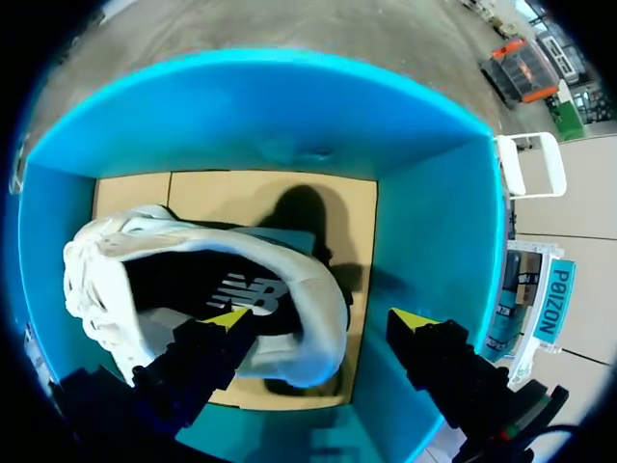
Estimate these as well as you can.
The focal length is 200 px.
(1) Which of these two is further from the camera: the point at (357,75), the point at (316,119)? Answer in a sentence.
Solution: Of the point at (357,75) and the point at (316,119), the one sitting further away is the point at (316,119).
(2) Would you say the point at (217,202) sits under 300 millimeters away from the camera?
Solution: Yes.
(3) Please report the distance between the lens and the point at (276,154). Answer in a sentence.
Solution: Along the camera's viewing axis, the point at (276,154) is 137 millimeters out.
